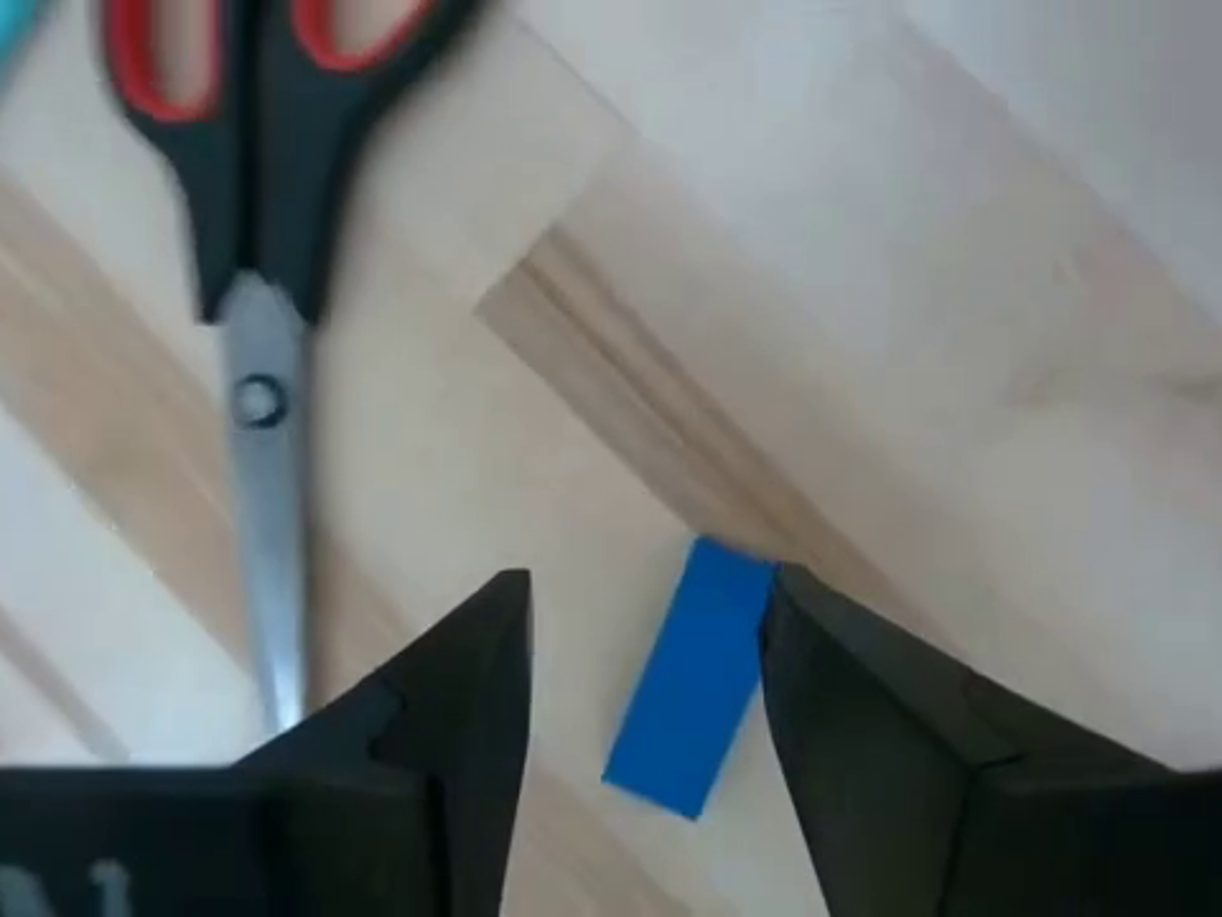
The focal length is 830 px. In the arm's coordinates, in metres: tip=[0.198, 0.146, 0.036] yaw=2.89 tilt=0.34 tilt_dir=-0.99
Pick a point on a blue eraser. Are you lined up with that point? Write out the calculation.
Blue eraser: at (686, 676)
Going straight down, the gripper lands at: (685, 535)
Offset right in the image ~ 0.001 m
Offset up in the image ~ -0.024 m
Image right, in the arm's axes = (cos(yaw), sin(yaw)) = (cos(2.89), sin(2.89)) = (-0.969, 0.249)
Image up, in the arm's axes = (-sin(yaw), cos(yaw)) = (-0.249, -0.969)
Move = offset right * image right + offset up * image up = 0.001 * (-0.969, 0.249) + (-0.024) * (-0.249, -0.969) = (0.005, 0.024) m
Target = tip + move = (0.198, 0.146) + (0.005, 0.024) = (0.203, 0.170) m
Distance to move = sqrt(0.005**2 + 0.024**2) = 0.025 m
Lined up (within 0.02 m)? 0.025 >= 0.02, so no
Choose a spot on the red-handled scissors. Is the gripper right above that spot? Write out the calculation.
Red-handled scissors: at (255, 154)
Going straight down, the gripper lands at: (685, 535)
Offset right in the image ~ -0.079 m
Offset up in the image ~ 0.070 m
Image right, in the arm's axes = (cos(yaw), sin(yaw)) = (cos(2.89), sin(2.89)) = (-0.969, 0.249)
Image up, in the arm's axes = (-sin(yaw), cos(yaw)) = (-0.249, -0.969)
Move = offset right * image right + offset up * image up = -0.079 * (-0.969, 0.249) + 0.070 * (-0.249, -0.969) = (0.059, -0.088) m
Target = tip + move = (0.198, 0.146) + (0.059, -0.088) = (0.257, 0.058) m
Distance to move = sqrt(0.059**2 + (-0.088)**2) = 0.106 m
Lined up (within 0.02 m)? 0.106 >= 0.02, so no
